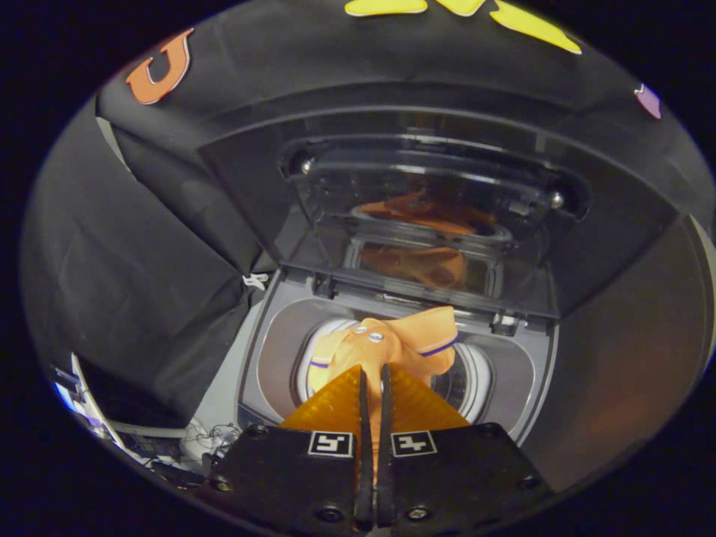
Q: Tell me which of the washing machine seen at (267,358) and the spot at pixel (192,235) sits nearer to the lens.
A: the washing machine seen at (267,358)
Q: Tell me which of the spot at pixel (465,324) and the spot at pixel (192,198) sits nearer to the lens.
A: the spot at pixel (465,324)
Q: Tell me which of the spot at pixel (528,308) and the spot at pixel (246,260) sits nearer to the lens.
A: the spot at pixel (528,308)
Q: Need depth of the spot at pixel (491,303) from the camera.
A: 21.7cm
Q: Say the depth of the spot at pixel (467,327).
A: 24.0cm
